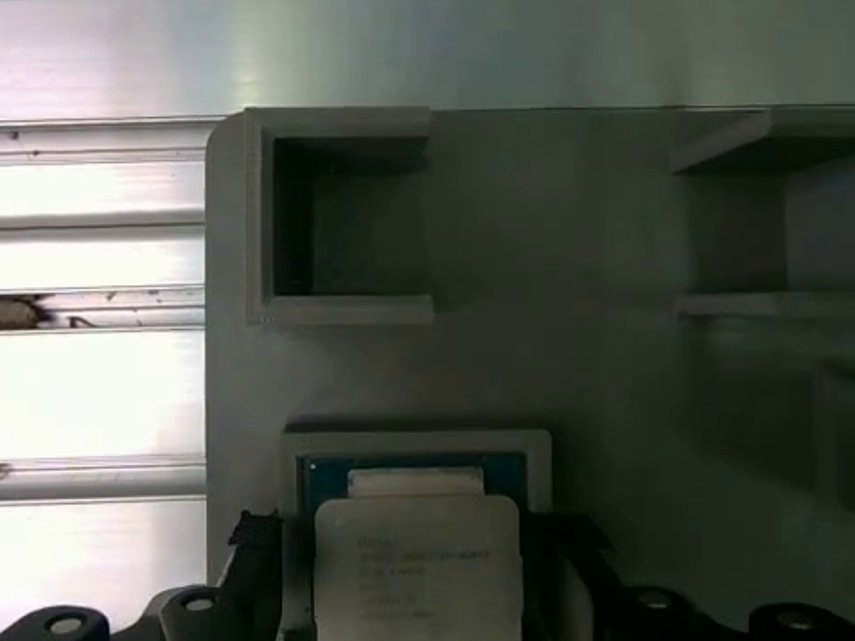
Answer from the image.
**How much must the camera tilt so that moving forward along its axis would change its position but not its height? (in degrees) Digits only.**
83

